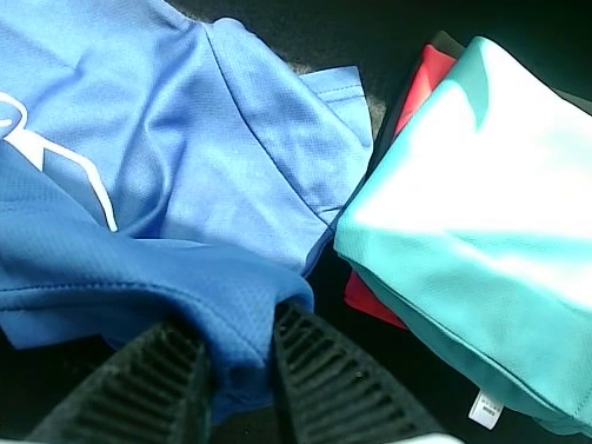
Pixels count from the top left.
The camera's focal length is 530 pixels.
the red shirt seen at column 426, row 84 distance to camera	28.0 centimeters
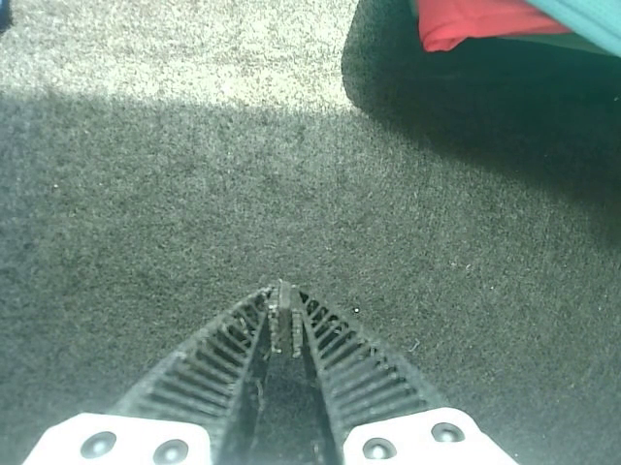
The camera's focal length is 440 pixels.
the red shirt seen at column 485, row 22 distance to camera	12.7 centimeters
